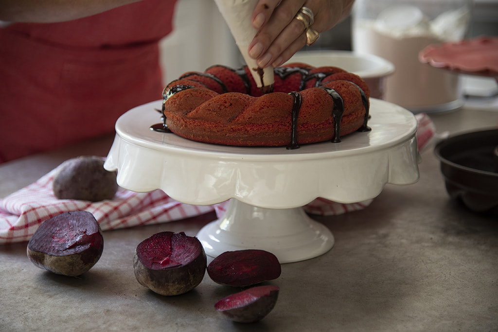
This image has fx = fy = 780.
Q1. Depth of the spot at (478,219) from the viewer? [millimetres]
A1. 938 millimetres

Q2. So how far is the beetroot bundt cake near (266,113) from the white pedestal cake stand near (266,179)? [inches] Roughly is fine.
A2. 3 inches

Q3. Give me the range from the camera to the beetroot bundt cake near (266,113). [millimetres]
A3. 752 millimetres

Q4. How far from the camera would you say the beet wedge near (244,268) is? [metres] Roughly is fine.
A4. 0.75 metres

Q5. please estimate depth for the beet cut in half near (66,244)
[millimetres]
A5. 777 millimetres

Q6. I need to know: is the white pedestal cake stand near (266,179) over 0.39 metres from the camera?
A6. yes

